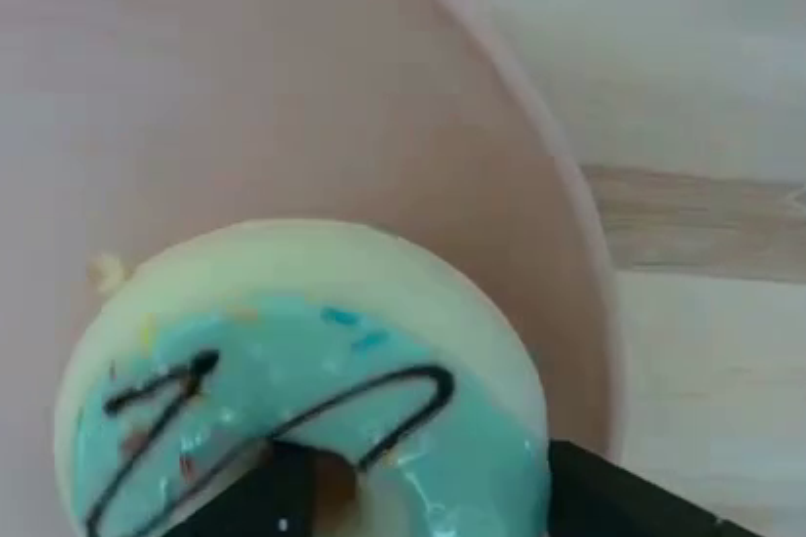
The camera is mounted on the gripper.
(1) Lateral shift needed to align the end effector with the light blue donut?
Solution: Left: 2.0 cm
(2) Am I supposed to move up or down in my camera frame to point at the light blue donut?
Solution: Up
